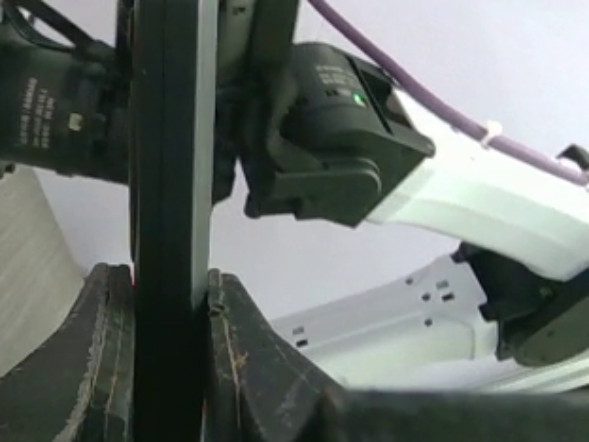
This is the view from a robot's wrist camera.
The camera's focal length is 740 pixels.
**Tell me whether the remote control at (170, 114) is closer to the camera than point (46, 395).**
No

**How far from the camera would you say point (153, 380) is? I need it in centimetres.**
11.6 cm

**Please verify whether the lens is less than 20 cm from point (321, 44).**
No

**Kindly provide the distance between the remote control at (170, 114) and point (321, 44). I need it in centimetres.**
26.9 cm

